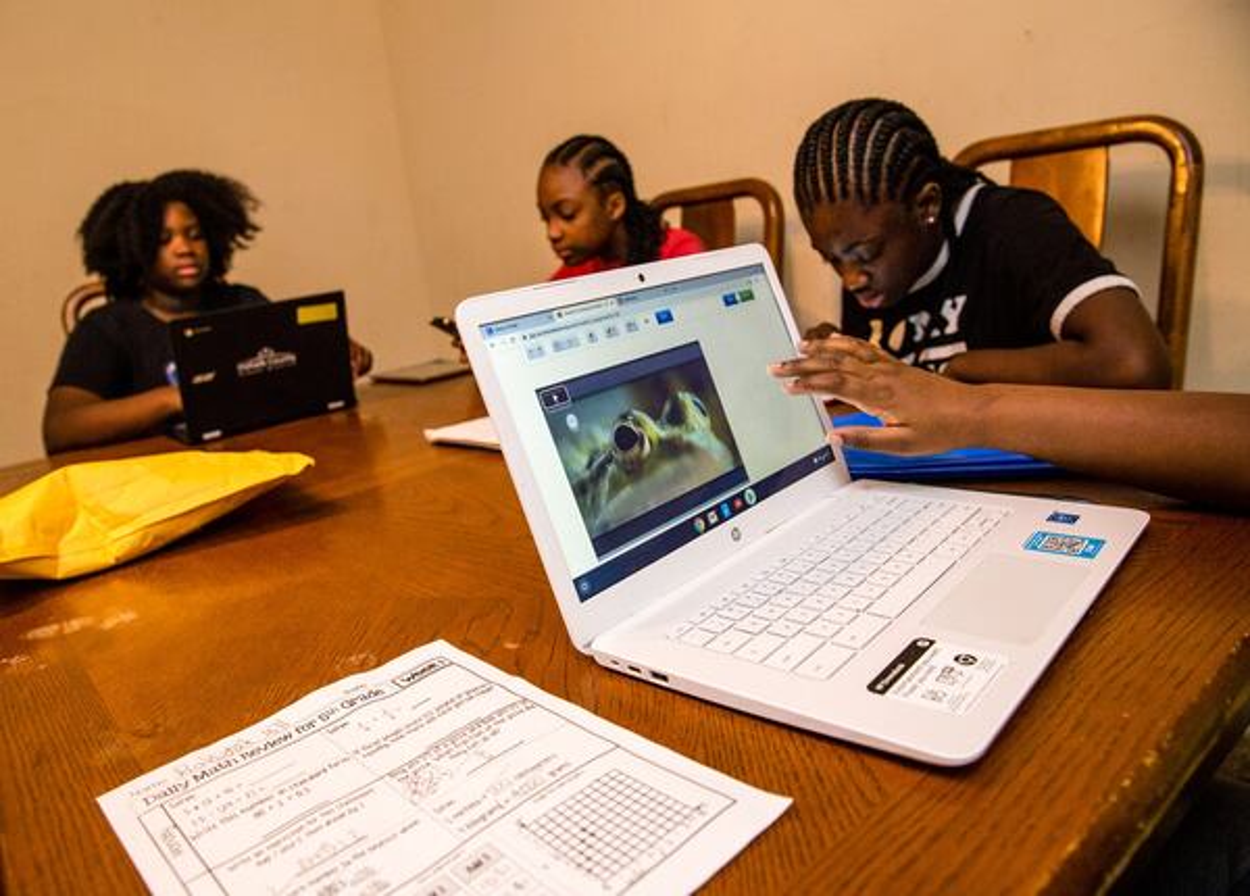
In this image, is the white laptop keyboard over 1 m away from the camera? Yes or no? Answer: No.
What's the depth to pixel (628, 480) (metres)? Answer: ~0.674 m.
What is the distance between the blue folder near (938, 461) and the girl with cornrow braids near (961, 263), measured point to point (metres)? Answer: ~0.534 m.
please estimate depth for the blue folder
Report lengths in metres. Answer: ~0.818 m.
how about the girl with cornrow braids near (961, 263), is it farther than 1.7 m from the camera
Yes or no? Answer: No.
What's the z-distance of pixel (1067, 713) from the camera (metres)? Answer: ~0.534 m.
